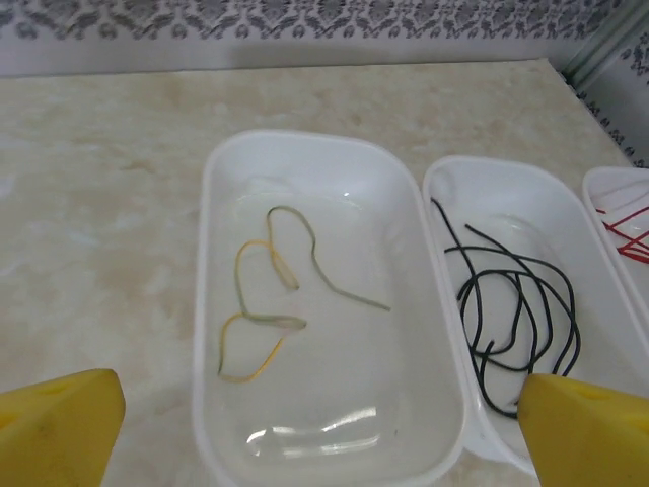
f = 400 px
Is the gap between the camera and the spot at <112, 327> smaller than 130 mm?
nope
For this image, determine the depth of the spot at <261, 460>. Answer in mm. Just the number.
254
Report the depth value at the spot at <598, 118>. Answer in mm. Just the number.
628
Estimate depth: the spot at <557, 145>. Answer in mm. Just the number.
501
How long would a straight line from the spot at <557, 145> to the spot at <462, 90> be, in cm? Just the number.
13.8
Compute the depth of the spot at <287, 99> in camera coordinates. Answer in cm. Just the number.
41.7
